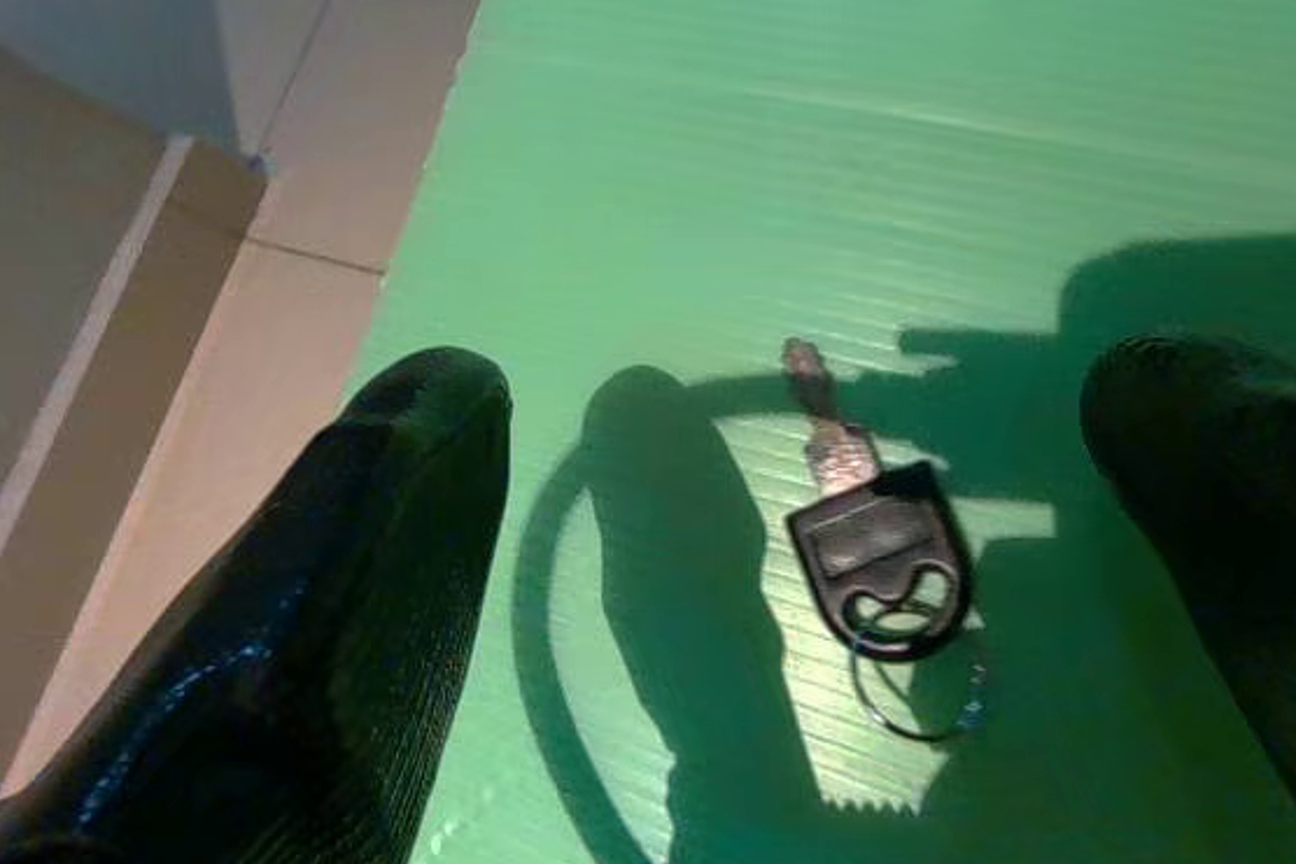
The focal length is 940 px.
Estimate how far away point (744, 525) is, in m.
0.120
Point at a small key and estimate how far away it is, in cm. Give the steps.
Position in the image: (879, 525)
Edges: (802, 340), (921, 658)
Size in pixels = √((921 - 802)² + (658 - 340)²) = 340 px
Physical size ≈ 4.2 cm
Distance = focal length × physical size / size in pixels = 940 × 4.2 / 340 = 11.6 cm
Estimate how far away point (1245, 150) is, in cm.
11.8
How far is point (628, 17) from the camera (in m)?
0.147
